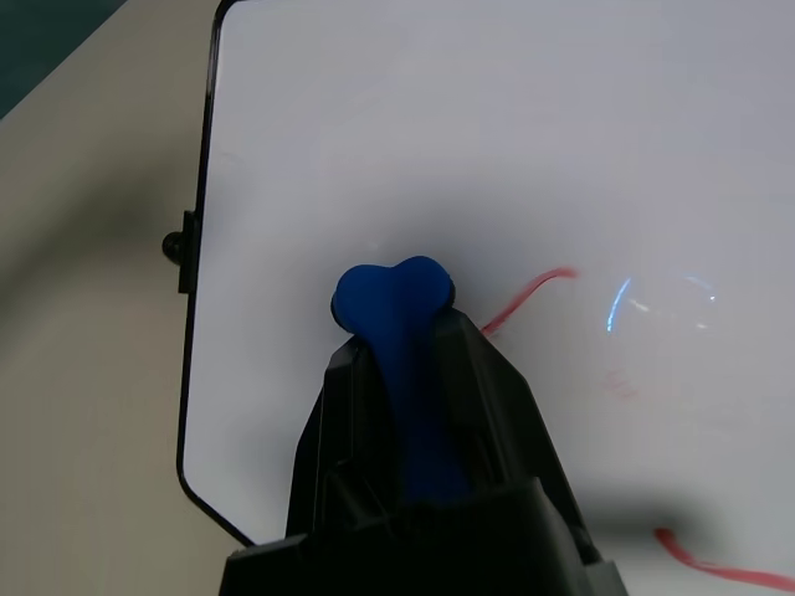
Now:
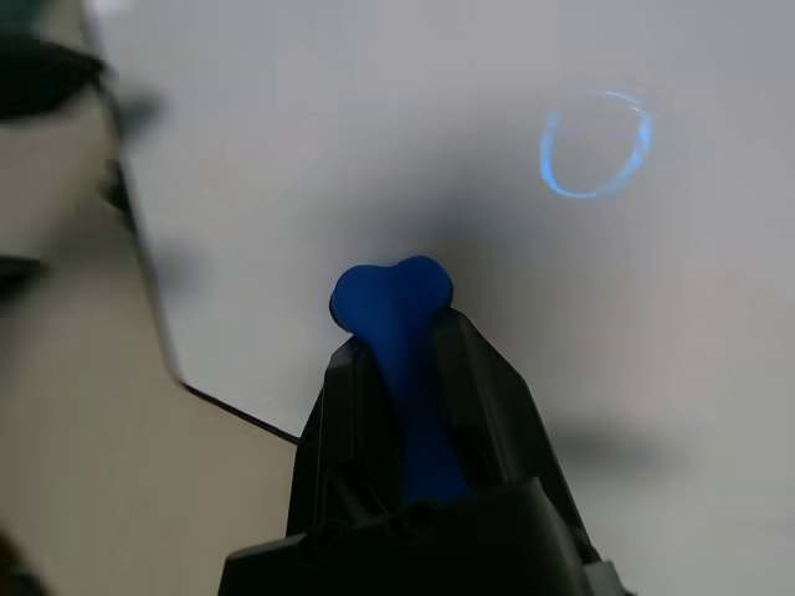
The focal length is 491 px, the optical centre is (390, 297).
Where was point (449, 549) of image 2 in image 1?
on the gripper
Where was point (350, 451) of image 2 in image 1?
on the gripper
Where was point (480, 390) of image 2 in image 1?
on the gripper
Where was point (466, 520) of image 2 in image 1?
on the gripper
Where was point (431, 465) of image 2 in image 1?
moved
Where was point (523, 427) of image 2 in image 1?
on the gripper
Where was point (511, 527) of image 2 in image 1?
on the gripper
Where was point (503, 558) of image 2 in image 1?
on the gripper
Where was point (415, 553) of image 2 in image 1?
on the gripper
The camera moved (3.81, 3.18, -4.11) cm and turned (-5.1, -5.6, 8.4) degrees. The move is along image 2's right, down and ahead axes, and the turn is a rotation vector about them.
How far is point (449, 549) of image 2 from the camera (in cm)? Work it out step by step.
In image 1: it moves with the camera, so can't triangulate
Estimated depth: about 6.1 cm
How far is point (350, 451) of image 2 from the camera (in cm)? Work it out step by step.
In image 1: it moves with the camera, so can't triangulate
Estimated depth: about 8.8 cm
